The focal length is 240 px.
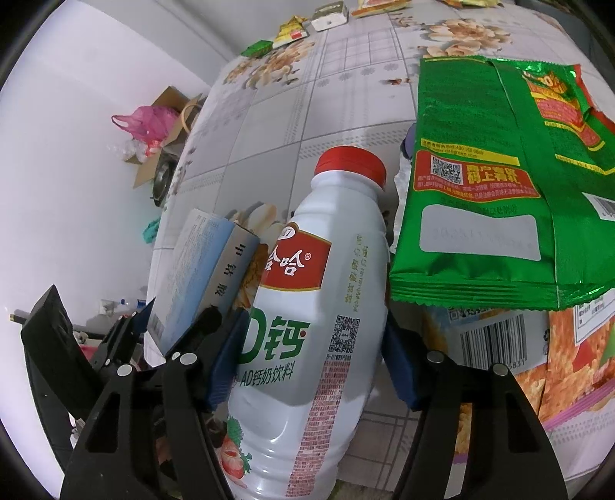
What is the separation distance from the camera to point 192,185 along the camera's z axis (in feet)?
0.891

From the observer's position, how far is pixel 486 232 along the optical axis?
0.068 metres

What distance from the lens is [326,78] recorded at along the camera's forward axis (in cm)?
20.9

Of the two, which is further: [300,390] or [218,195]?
[218,195]

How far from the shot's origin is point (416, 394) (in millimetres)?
61

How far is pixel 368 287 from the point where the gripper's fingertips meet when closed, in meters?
0.050

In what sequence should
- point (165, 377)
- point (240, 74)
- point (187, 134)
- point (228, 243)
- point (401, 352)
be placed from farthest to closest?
point (187, 134) → point (240, 74) → point (228, 243) → point (401, 352) → point (165, 377)

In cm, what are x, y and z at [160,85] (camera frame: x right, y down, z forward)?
(-70.4, -78.4, 70.5)

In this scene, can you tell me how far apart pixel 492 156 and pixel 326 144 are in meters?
0.131

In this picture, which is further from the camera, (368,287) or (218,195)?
(218,195)

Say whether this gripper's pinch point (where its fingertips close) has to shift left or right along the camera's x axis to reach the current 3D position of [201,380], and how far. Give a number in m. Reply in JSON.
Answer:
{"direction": "left", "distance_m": 0.038}

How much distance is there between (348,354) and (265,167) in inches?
7.24

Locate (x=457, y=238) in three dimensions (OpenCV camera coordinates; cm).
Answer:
(5.1, -0.6, 7.3)

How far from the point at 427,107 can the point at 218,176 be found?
0.222 m

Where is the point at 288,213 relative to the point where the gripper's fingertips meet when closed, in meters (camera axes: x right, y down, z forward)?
(-0.020, -0.069, 0.049)

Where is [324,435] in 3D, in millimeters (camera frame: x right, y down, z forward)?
(4, 64, 67)

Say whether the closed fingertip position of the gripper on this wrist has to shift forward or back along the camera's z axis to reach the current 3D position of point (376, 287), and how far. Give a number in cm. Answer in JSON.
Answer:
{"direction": "back", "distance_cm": 3.6}

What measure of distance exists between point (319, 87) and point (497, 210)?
0.224 m

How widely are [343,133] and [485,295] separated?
0.533 feet

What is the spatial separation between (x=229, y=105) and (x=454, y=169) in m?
0.353

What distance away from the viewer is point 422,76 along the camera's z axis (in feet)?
0.413

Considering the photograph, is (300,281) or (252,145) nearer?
(300,281)

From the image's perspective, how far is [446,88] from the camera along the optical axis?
4.35 inches

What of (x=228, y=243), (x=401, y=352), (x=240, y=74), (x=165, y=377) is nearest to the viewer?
(x=165, y=377)

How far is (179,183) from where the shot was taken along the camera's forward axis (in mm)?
298

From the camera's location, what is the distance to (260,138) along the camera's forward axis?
0.227m

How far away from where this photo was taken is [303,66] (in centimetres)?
24.1
